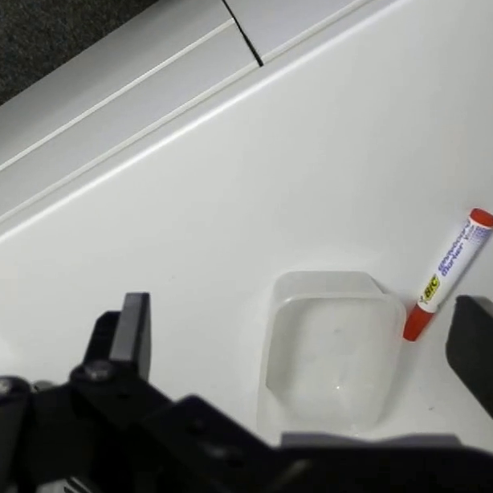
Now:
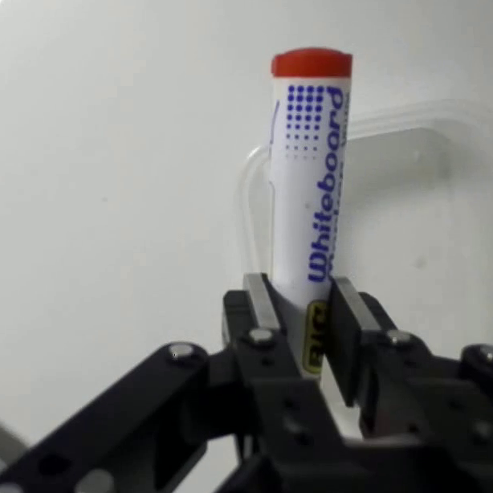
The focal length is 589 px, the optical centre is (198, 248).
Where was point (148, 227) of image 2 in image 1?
[192, 293]
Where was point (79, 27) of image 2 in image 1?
[184, 183]
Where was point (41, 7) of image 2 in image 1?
[162, 167]
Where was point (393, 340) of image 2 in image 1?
on the gripper
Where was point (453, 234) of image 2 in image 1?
[359, 318]
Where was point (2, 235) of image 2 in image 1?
[91, 284]
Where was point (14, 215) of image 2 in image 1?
[104, 275]
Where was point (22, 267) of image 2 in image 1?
[100, 303]
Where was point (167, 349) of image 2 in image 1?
on the gripper
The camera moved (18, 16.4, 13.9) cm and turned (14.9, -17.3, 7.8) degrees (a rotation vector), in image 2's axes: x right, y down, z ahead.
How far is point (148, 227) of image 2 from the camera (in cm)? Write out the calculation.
Match in image 1: (192, 293)
Lens distortion: small
With the camera's turn undone = (192, 293) rotated by (-14.9, 17.3, -7.8) degrees = (399, 448)
Shift in x = 399 - 148 = 251 px
Pixels from centre = 399 - 198 = 201 px
Depth = (focal length * move right - pixels from centre * move ahead) / shift = (589 * 18 - 201 * 13.9) / 251 = (10602 - 2793.9) / 251 = 7808.1 / 251 = 31.1 cm
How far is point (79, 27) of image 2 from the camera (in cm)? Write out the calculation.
Match in image 1: (184, 183)
Lens distortion: small
With the camera's turn undone = (184, 183) rotated by (-14.9, 17.3, -7.8) degrees = (369, 328)
Shift in y = 328 - 27 = 301 px
Pixels from centre = 328 - 248 = 80 px
Depth = (focal length * move down - pixels from centre * move ahead) / shift = (589 * 16.4 - 80 * 13.9) / 301 = (9659.6 - 1112) / 301 = 8547.6 / 301 = 28.4 cm
